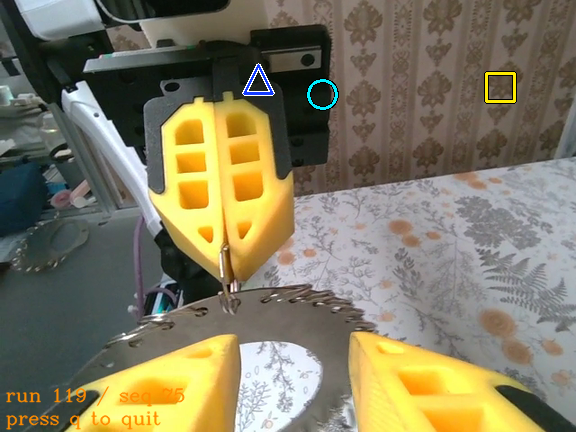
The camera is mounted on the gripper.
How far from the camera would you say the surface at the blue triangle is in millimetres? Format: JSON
{"result_mm": 134}
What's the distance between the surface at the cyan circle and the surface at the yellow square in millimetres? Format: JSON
{"result_mm": 698}
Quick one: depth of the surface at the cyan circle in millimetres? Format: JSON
{"result_mm": 164}
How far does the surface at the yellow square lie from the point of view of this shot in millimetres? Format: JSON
{"result_mm": 695}
